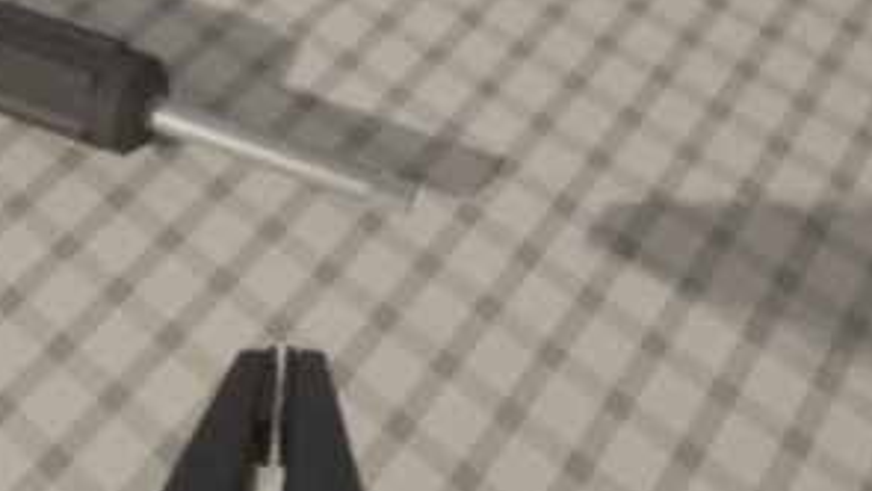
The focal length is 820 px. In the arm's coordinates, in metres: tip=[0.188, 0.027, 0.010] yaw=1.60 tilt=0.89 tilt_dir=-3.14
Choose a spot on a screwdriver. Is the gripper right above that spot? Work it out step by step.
Screwdriver: at (81, 84)
Spot straight below the gripper: (288, 435)
Error right in the image ≈ -0.048 m
Error up in the image ≈ 0.069 m
Image right, in the arm's axes = (cos(yaw), sin(yaw)) = (cos(1.60), sin(1.60)) = (-0.029, 1.000)
Image up, in the arm's axes = (-sin(yaw), cos(yaw)) = (-1.000, -0.029)
Move = error right × image right + error up × image up = -0.048 × (-0.029, 1.000) + 0.069 × (-1.000, -0.029) = (-0.068, -0.050) m
Goal = tip + move = (0.188, 0.027) + (-0.068, -0.050) = (0.120, -0.023) m
Length of the move = √((-0.068)² + (-0.050)²) = 0.084 m
Lined up (within 0.02 m)? 0.084 ≥ 0.02, so no
